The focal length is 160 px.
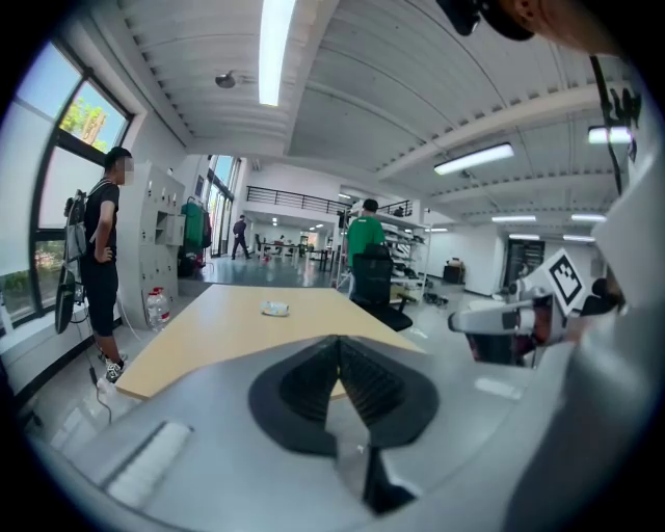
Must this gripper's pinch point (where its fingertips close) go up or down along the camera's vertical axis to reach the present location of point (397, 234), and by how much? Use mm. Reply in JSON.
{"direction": "up", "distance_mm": 546}

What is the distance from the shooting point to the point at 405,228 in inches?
133.53

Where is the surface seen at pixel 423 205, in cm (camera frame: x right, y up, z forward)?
(221.2, 137.6, 343.9)

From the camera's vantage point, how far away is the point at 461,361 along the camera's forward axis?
127.2cm

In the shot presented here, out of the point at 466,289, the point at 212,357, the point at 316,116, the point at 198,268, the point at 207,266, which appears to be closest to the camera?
the point at 212,357

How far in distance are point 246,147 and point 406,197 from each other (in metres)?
3.405

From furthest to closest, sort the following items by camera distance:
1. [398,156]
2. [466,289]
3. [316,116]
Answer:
[466,289], [398,156], [316,116]

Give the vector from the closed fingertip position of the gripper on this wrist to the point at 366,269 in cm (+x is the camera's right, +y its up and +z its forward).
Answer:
(32.4, -3.6, 146.4)

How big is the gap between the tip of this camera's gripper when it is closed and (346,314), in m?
0.758

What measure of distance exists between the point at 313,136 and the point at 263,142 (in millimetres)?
839

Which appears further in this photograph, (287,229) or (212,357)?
(287,229)

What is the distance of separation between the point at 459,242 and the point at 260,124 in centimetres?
638.9

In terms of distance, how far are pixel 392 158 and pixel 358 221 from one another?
1540 millimetres

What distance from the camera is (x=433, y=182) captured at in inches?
109.86

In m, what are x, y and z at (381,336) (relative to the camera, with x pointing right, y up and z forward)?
(0.207, -0.325, 0.620)

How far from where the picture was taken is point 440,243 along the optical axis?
17.534 feet

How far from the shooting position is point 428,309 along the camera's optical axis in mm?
2923

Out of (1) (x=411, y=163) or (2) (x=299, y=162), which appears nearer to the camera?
(1) (x=411, y=163)

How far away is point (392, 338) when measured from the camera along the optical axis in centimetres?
60.6

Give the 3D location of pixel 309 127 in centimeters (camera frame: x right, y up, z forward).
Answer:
(-34.3, 186.3, 177.4)

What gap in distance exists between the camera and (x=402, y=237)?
283.0 cm

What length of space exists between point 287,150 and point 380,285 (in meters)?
2.400

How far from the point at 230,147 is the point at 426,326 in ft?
14.035

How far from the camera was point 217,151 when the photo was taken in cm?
188.5

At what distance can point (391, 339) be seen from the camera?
59.7cm

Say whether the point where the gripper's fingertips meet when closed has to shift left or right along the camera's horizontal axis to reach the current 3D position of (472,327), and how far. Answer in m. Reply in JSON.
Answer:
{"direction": "right", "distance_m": 0.147}
